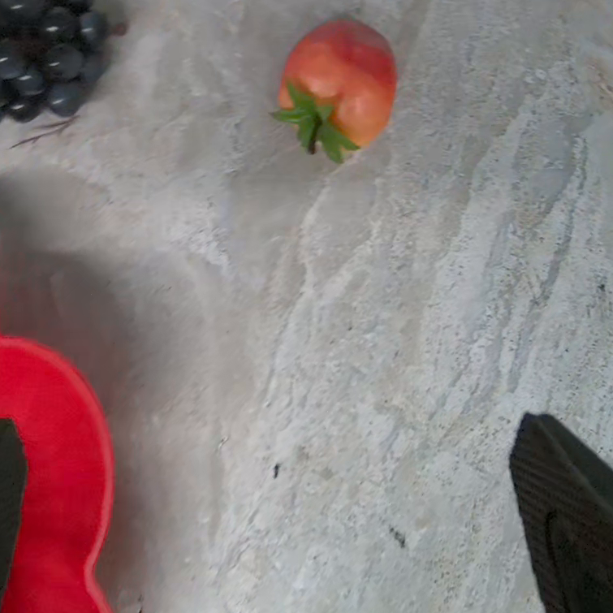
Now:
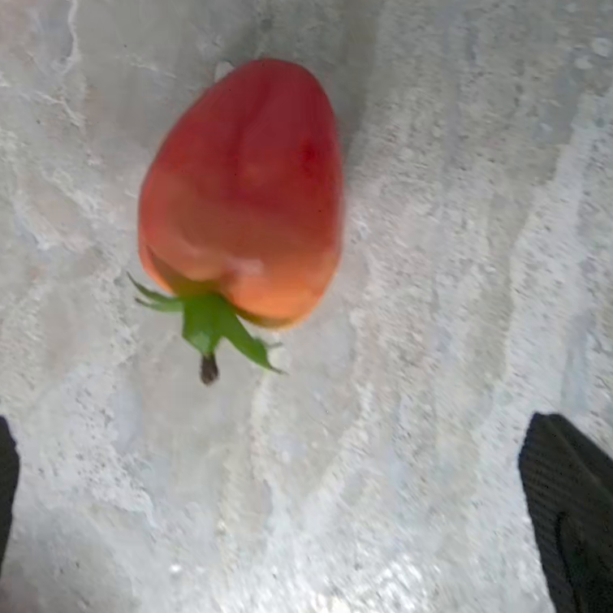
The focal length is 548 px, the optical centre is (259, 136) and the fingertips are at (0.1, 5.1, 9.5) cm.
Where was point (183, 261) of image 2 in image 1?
[316, 86]
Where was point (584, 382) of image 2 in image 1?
[504, 249]
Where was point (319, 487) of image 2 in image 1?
[336, 275]
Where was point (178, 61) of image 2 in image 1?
[302, 15]
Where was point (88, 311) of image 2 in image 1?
[214, 138]
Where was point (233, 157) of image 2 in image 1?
[348, 44]
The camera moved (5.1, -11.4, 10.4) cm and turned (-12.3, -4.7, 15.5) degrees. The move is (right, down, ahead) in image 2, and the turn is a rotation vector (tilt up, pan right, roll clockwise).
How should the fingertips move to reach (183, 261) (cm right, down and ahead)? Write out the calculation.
Same point in image 1: (316, 86)
Lens distortion: small
Corrected for the turn = (316, 86) rotated by (12.3, 4.7, -15.5) degrees = (332, -58)
Disparity in y = -58 − 261 = -319 px
Pixels from centre = -58 − 136 = -194 px
Depth = (focal length × move down − pixels from centre × move ahead) ÷ disparity = (548 × (-11.4) − (-194) × 10.4) ÷ (-319) = (-6247.2 − (-2017.6)) ÷ (-319) = -4229.6 ÷ (-319) = 13.3 cm
Right of the camera = (x − centre x) × depth ÷ focal length = (183 − 259) × 13.3 ÷ 548 = -1.8 cm
Down from the camera = (y − centre y) × depth ÷ focal length = (261 − 136) × 13.3 ÷ 548 = 3.0 cm
From the fingertips = (right, down, depth) − fingertips = (-1.8, 3.0, 13.3) − (0.1, 5.1, 9.5) = (-1.9, -2.1, 3.8) cm
Between the fingers? no
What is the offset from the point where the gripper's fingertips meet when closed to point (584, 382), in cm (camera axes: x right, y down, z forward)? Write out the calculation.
Same point in image 1: (504, 249)
Lens distortion: small
Corrected for the turn = (504, 249) rotated by (12.3, 4.7, -15.5) degrees = (564, 56)
Disparity in y = 56 − 382 = -326 px
Pixels from centre = 56 − 136 = -80 px
Depth = (focal length × move down − pixels from centre × move ahead) ÷ disparity = (548 × (-11.4) − (-80) × 10.4) ÷ (-326) = (-6247.2 − (-832)) ÷ (-326) = -5415.2 ÷ (-326) = 16.6 cm
Right of the camera ≈ 9.8 cm
Down from the camera ≈ 7.0 cm
From the fingertips = (right, down, depth) − fingertips = (9.8, 7.0, 16.6) − (0.1, 5.1, 9.5) = (9.7, 1.9, 7.1) cm
Between the fingers? no
